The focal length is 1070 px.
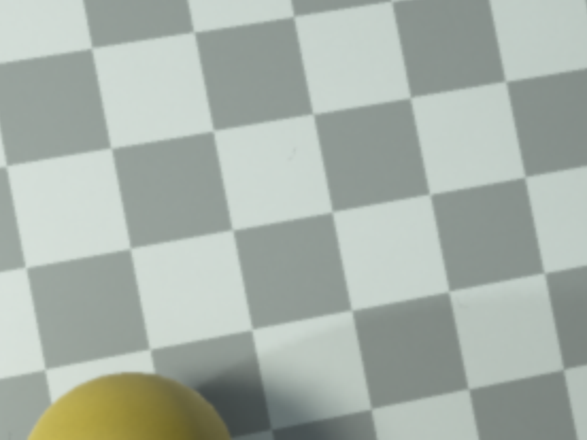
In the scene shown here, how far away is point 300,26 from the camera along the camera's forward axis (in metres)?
0.255

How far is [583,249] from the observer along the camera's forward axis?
24.9cm

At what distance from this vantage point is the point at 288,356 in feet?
0.804

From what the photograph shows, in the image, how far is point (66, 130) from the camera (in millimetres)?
251

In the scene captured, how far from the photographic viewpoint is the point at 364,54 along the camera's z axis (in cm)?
25.4

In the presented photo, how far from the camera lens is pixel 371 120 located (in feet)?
0.828

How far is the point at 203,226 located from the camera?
249 mm

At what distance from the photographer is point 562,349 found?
0.246 m
